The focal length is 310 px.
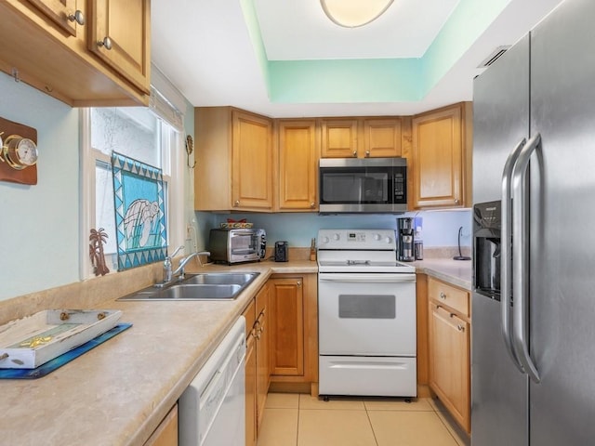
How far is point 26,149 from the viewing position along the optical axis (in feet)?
3.05

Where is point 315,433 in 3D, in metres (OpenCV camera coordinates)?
(0.11, 1.26, 1.85)

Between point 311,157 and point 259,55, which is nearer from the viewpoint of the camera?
point 259,55

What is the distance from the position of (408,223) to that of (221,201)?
1.54m

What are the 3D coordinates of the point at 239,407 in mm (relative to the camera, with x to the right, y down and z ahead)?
(-218, 693, 1164)

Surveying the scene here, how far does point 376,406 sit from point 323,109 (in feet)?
7.24

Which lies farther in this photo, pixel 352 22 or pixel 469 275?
pixel 469 275

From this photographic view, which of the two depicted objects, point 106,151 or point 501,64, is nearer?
point 501,64

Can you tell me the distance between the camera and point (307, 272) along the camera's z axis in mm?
2275

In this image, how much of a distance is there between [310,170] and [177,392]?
2.14 metres

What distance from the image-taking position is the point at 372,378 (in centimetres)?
217

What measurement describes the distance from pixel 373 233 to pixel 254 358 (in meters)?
1.58

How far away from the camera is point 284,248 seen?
2.66m

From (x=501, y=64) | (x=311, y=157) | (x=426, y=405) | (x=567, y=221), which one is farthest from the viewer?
(x=311, y=157)

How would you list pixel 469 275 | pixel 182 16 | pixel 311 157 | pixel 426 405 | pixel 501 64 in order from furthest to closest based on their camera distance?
1. pixel 311 157
2. pixel 426 405
3. pixel 469 275
4. pixel 182 16
5. pixel 501 64

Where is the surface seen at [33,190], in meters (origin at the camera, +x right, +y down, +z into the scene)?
(-0.83, -0.10, 0.98)

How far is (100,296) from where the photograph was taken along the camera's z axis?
4.13ft

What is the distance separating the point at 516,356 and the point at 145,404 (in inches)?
37.3

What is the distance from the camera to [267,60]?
7.52 ft

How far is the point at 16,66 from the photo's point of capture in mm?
885

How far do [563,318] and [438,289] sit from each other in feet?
4.35

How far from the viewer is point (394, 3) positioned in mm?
1715

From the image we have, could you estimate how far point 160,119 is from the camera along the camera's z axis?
192 centimetres
